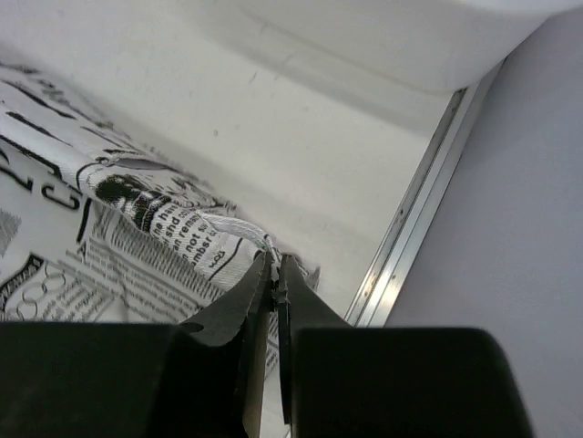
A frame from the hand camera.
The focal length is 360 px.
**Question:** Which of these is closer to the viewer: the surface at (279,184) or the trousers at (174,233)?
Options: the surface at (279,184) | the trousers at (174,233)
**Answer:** the trousers at (174,233)

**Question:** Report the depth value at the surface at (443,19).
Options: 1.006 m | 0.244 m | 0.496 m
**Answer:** 0.244 m

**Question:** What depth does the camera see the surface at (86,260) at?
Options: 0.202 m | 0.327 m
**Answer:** 0.327 m

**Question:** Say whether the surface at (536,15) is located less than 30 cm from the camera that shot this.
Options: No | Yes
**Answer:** Yes

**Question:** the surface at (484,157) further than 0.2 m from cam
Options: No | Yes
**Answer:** Yes

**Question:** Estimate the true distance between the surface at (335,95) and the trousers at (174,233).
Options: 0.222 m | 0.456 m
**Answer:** 0.222 m

